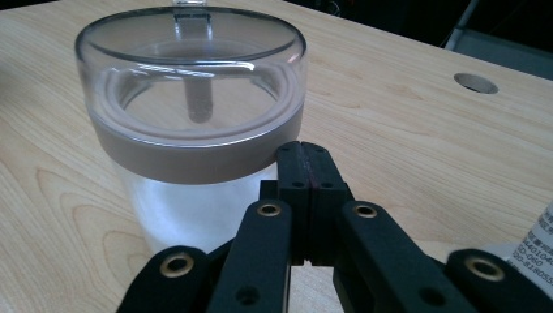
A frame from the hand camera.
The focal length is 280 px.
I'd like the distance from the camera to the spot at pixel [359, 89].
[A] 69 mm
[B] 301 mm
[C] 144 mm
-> [B] 301 mm
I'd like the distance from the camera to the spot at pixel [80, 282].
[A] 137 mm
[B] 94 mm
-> [A] 137 mm
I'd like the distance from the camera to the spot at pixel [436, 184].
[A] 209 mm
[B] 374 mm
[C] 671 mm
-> [A] 209 mm
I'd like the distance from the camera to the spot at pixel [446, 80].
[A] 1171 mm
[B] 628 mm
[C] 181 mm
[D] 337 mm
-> [D] 337 mm
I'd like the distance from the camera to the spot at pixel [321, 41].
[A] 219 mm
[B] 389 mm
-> [B] 389 mm
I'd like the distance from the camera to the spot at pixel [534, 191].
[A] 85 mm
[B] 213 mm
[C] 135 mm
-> [B] 213 mm
